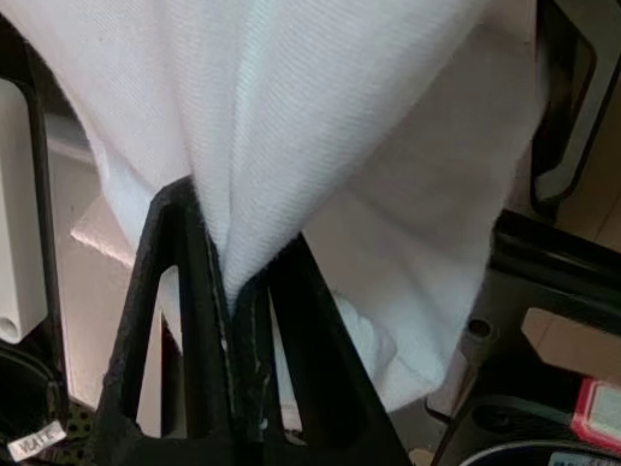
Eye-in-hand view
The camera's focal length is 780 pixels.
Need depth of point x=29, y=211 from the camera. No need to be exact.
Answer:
31 cm.
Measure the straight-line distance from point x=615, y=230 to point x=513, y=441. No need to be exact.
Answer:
71 cm.
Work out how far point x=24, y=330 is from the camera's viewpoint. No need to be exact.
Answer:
35 cm.
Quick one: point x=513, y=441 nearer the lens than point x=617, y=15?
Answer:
Yes.
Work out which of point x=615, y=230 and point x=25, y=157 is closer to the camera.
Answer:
Point x=25, y=157.
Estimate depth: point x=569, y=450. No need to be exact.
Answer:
22 cm.
